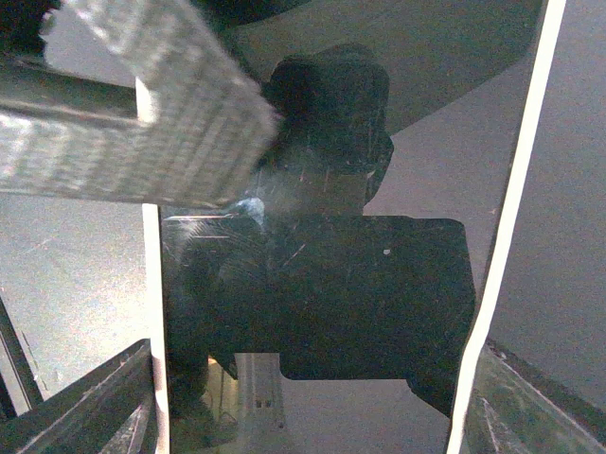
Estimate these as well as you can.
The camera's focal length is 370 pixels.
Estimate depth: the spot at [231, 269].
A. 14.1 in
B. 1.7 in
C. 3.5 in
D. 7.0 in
C
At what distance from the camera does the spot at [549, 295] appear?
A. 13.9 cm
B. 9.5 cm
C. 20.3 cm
C
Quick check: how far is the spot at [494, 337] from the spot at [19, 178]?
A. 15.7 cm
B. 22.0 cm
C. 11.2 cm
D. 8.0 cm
B
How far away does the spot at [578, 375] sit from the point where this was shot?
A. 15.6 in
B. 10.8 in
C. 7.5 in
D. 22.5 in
C
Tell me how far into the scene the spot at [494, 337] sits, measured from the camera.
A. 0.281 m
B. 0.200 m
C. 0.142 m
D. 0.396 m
B
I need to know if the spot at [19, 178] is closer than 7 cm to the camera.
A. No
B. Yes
B
